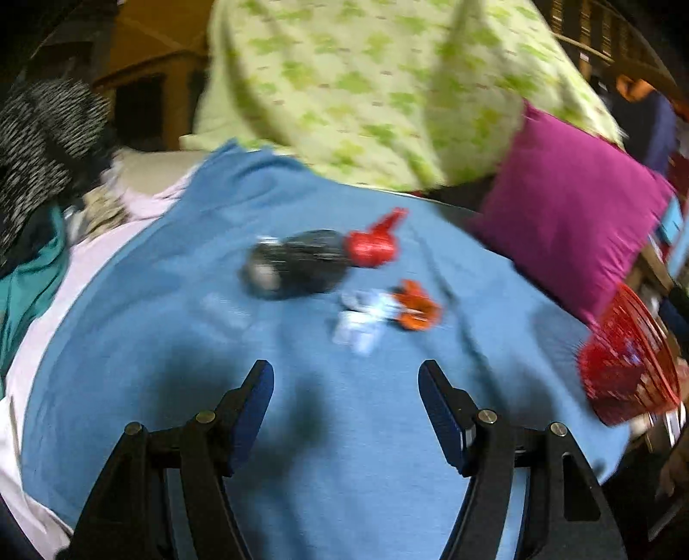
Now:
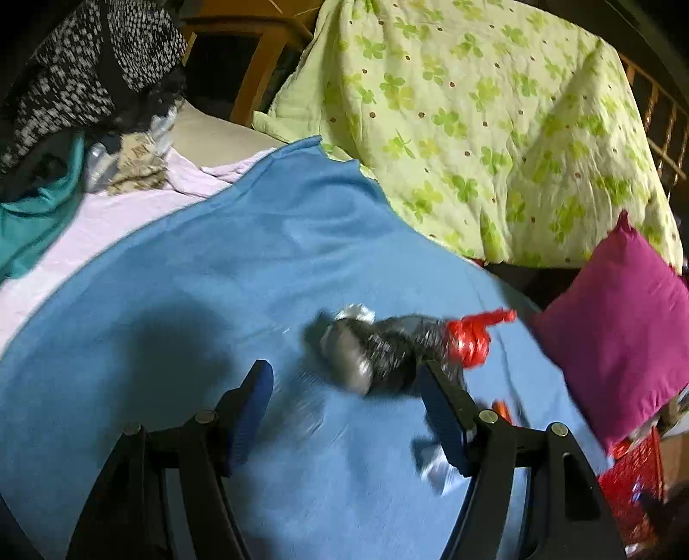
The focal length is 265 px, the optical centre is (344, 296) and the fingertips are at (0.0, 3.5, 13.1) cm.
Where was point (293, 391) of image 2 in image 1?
[229, 303]
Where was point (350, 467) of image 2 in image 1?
[279, 345]
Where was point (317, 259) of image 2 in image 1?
[247, 224]
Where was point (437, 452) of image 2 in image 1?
[346, 323]
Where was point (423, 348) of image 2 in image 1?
[314, 248]
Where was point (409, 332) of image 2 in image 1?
[304, 243]
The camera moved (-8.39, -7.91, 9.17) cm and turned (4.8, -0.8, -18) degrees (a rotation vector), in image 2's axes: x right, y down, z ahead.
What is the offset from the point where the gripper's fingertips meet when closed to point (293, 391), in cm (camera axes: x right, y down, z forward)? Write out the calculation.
Same point in image 1: (229, 303)
Lens distortion: too large to triangulate
Estimated depth: about 19.3 cm
Right of the camera: about -3.9 cm
Down from the camera: about 7.4 cm
Offset = (right, down, depth) - fingertips = (-3.9, 7.4, 19.3) - (0.0, 3.5, 13.1) = (-3.9, 3.9, 6.2) cm
Would the fingertips close on that exact spot? no
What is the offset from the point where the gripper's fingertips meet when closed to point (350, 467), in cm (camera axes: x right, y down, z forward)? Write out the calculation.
Same point in image 1: (279, 345)
Lens distortion: too large to triangulate
Estimated depth: about 16.3 cm
Right of the camera: about 0.5 cm
Down from the camera: about 12.4 cm
Offset = (right, down, depth) - fingertips = (0.5, 12.4, 16.3) - (0.0, 3.5, 13.1) = (0.5, 8.9, 3.2) cm
Would the fingertips close on that exact spot? no
